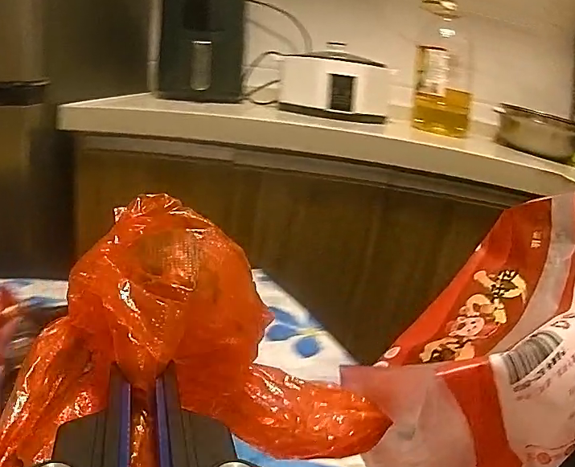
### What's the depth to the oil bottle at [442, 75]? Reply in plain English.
Around 1158 millimetres.

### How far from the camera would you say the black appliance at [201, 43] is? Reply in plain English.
Roughly 1102 millimetres from the viewpoint.

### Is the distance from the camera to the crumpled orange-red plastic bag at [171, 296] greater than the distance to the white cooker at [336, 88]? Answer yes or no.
No.

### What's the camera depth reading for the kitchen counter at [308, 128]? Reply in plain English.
Maybe 874 millimetres.

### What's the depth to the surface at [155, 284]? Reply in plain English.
I'd estimate 124 millimetres.

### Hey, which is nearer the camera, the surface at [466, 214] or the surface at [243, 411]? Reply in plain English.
The surface at [243, 411] is the nearer one.

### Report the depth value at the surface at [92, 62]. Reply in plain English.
Looks like 993 millimetres.

